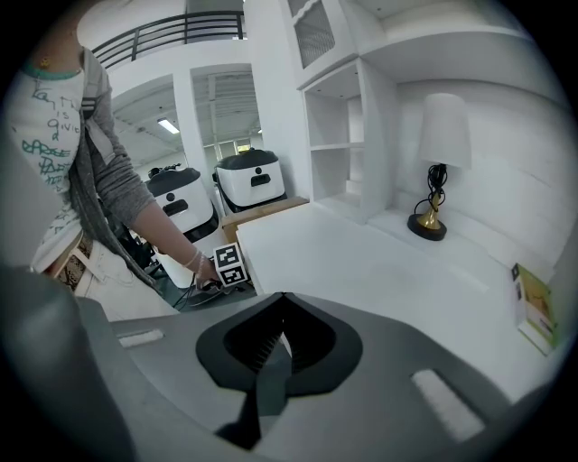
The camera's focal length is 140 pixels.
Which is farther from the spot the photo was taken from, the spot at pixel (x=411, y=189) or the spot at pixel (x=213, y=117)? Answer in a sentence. Measured from the camera, the farther of the spot at pixel (x=411, y=189) and the spot at pixel (x=213, y=117) is the spot at pixel (x=213, y=117).
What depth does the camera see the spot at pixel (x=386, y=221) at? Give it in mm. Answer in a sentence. The spot at pixel (x=386, y=221) is at a depth of 399 millimetres.
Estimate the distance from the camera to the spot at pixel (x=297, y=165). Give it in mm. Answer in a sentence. The camera sees the spot at pixel (x=297, y=165) at a depth of 1090 millimetres.
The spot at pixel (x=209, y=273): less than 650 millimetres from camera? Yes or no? yes
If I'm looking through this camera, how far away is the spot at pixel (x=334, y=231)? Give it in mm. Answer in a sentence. Looking through the camera, the spot at pixel (x=334, y=231) is about 414 millimetres away.
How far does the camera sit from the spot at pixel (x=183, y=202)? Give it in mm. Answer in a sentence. From the look of it, the spot at pixel (x=183, y=202) is 756 millimetres from the camera.
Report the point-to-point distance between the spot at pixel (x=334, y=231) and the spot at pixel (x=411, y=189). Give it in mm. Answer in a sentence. The spot at pixel (x=334, y=231) and the spot at pixel (x=411, y=189) sit about 370 millimetres from each other.
